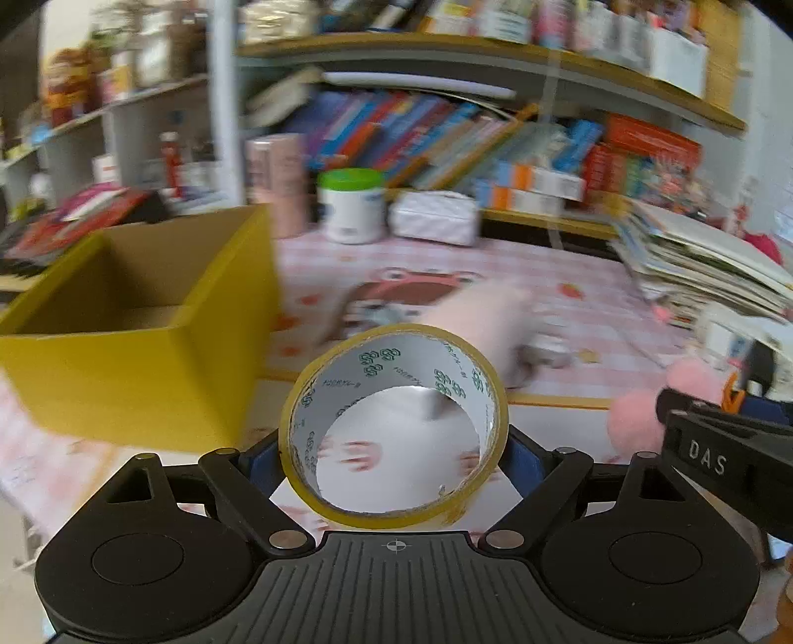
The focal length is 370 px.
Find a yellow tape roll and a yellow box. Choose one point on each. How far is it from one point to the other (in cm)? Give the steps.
Yellow tape roll: at (381, 358), depth ≈ 16.0 cm
Yellow box: at (139, 341), depth ≈ 17.2 cm
Gap across the image ≈ 13.9 cm
Depth gap = 17.2 - 16.0 = 1.2 cm
Total distance = √(gap across the image² + depth gap²) = √(13.9² + 1.2²) = 14.0 cm
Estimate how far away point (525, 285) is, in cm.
45.6
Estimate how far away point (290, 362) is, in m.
0.328
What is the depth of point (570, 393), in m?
0.305
